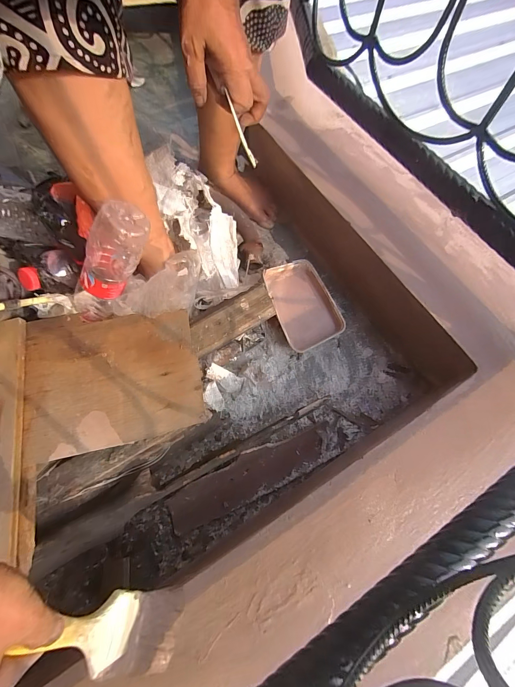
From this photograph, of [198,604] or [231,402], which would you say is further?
[231,402]

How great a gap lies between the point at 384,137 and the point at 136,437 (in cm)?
60.0

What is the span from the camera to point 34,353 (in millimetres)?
437

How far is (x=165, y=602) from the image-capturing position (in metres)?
0.331

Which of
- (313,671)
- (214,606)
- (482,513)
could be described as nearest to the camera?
(313,671)

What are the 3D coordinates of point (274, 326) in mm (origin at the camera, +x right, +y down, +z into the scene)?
(32, -33, 595)

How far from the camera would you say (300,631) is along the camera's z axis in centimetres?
32.7

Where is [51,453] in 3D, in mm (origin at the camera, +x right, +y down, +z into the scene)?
(-263, 141, 394)

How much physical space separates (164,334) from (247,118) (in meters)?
0.303

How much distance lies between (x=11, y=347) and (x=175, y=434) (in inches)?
10.10

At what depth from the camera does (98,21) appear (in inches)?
11.17

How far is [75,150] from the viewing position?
0.352 m

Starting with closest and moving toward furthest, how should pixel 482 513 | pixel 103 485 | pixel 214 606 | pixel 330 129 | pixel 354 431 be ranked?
1. pixel 482 513
2. pixel 214 606
3. pixel 103 485
4. pixel 354 431
5. pixel 330 129

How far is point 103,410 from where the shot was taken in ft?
1.342

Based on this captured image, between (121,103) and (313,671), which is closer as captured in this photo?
(313,671)

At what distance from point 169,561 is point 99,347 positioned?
0.329 m

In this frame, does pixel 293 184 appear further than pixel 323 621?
Yes

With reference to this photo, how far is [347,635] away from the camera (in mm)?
265

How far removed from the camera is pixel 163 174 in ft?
1.926

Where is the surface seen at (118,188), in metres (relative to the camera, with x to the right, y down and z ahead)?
(-0.182, -0.202, 0.403)

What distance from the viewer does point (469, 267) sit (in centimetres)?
51.6

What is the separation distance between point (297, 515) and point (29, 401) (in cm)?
38.1

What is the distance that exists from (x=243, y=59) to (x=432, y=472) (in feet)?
1.729
